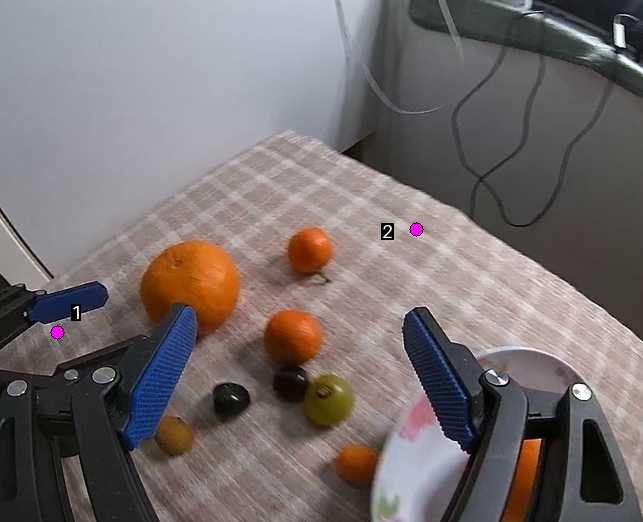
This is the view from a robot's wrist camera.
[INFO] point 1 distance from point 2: 34.7 centimetres.
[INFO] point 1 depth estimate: 21.8 centimetres.
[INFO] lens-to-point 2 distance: 30.2 centimetres.
